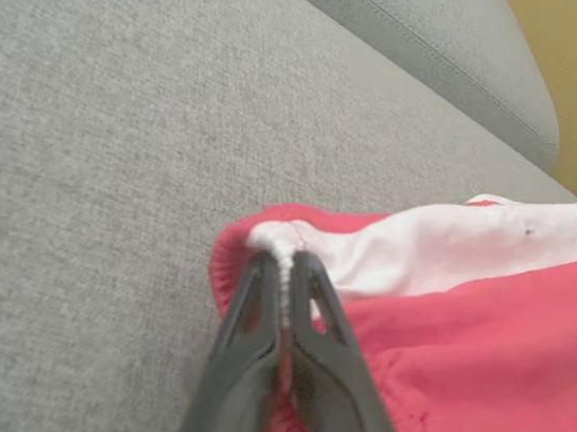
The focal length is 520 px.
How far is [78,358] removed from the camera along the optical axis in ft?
0.327

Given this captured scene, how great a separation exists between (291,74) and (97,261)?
0.128 metres

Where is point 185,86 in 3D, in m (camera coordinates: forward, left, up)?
(0.164, 0.033, 0.041)

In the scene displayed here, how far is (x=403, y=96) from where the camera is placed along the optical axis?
289 mm

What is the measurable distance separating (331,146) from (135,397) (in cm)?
12.4

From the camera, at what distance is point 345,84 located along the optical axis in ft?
0.798

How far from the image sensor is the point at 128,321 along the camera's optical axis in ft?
0.362

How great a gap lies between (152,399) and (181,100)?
9.1 cm

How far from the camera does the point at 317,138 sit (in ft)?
0.641

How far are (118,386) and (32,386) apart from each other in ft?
0.054

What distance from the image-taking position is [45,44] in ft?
0.450

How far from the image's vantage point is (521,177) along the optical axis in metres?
0.340

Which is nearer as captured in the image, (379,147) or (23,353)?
(23,353)

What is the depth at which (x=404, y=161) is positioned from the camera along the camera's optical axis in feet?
0.756

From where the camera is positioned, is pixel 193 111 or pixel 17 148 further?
pixel 193 111

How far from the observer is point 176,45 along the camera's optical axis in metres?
0.173

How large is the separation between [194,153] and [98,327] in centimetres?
6.1

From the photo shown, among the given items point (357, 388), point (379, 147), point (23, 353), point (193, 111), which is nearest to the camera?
point (357, 388)

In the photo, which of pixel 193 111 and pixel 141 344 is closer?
pixel 141 344

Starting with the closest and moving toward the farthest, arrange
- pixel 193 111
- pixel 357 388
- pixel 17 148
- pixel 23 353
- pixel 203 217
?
pixel 357 388
pixel 23 353
pixel 17 148
pixel 203 217
pixel 193 111

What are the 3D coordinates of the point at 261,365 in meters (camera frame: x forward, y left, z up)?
(0.075, 0.004, -0.022)

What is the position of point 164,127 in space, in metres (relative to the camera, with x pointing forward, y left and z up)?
(0.148, 0.035, 0.025)

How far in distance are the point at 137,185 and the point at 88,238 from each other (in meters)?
0.021
